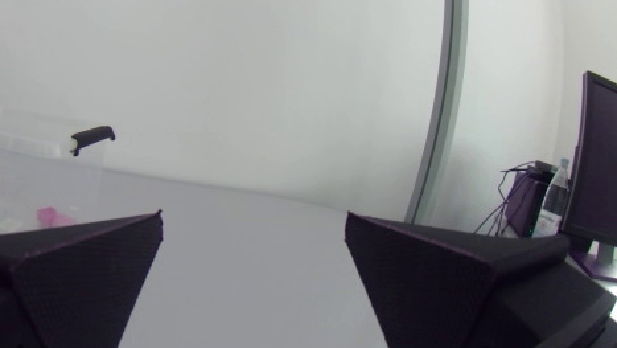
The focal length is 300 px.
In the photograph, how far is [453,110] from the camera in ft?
2.189

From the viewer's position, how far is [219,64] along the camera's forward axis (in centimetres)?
70.2

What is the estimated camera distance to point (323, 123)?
837 mm

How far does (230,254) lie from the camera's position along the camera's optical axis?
46.8 cm

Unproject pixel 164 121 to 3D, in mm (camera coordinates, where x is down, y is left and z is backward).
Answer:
(-132, 366, -697)

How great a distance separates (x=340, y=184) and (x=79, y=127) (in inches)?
28.03

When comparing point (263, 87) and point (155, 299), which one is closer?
point (155, 299)

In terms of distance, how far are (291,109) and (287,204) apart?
0.253 m

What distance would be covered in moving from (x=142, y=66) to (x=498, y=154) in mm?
1406

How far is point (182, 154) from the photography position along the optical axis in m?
0.737

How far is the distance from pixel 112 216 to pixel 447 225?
1170 mm

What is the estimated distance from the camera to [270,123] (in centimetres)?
78.9

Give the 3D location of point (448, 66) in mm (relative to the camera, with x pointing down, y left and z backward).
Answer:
(-253, -360, -662)

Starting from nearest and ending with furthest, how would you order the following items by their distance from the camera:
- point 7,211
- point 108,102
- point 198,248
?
point 7,211
point 198,248
point 108,102

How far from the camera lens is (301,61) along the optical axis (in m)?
0.768

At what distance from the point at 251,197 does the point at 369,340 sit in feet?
1.671

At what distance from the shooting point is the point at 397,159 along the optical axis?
953 mm

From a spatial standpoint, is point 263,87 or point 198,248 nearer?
point 198,248

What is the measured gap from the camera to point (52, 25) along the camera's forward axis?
0.511m

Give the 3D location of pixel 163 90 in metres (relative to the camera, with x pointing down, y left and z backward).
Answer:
(-0.208, 0.364, -0.674)

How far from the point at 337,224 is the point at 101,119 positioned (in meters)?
0.661

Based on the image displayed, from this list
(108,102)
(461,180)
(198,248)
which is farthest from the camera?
(461,180)

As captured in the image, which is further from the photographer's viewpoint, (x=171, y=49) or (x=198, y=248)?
(x=171, y=49)
